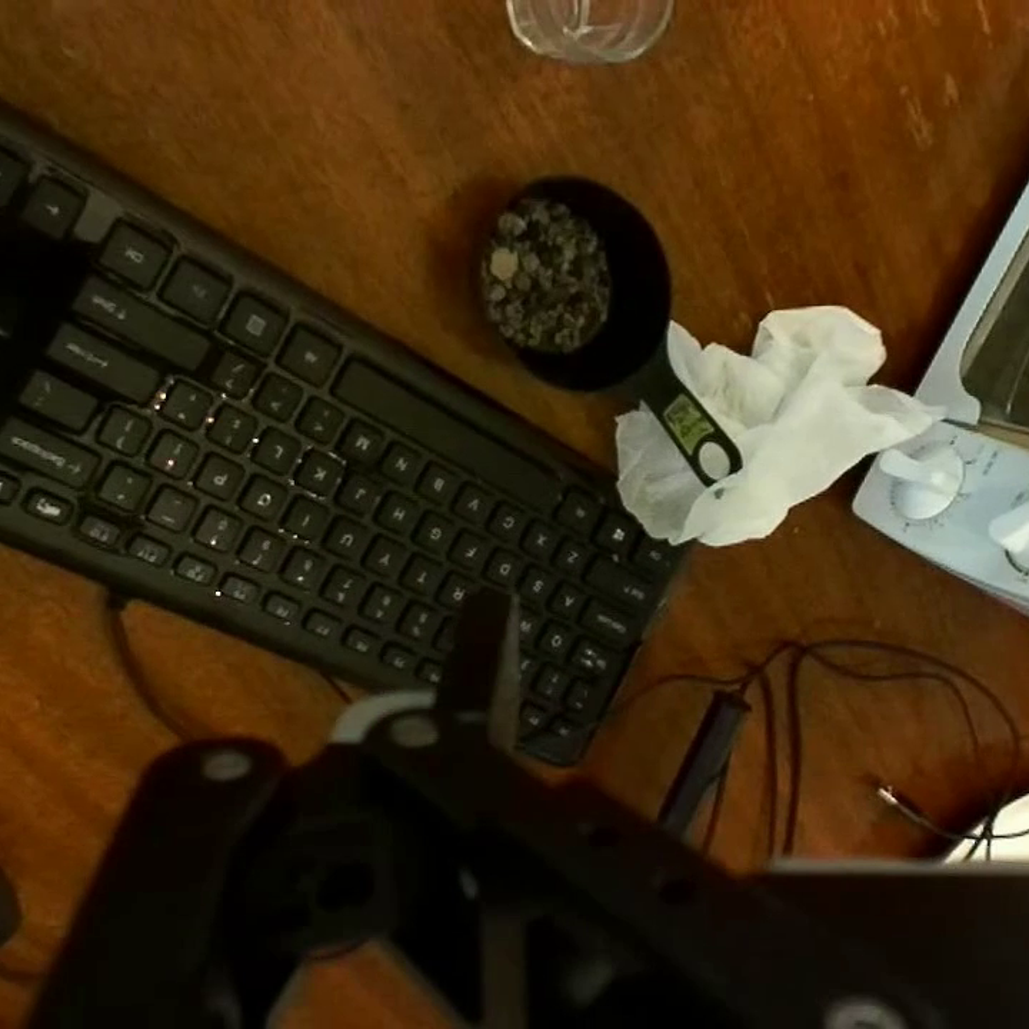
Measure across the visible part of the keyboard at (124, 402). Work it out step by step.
Real span ≈ 13.5 cm
Endpoints: (56, 563), (201, 225)
Span in pixels = √((201 − 56)² + (563 − 225)²) = 368 px
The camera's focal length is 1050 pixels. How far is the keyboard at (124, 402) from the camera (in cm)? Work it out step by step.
Depth = focal length × real span / span in pixels = 1050 × 13.5 / 368 = 38.5 cm
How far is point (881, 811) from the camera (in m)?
0.652
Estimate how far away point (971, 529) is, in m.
0.475
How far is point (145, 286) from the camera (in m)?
0.378
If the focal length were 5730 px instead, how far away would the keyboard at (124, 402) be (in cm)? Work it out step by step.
Depth = focal length × real span / span in pixels = 5730 × 13.5 / 368 = 210.2 cm
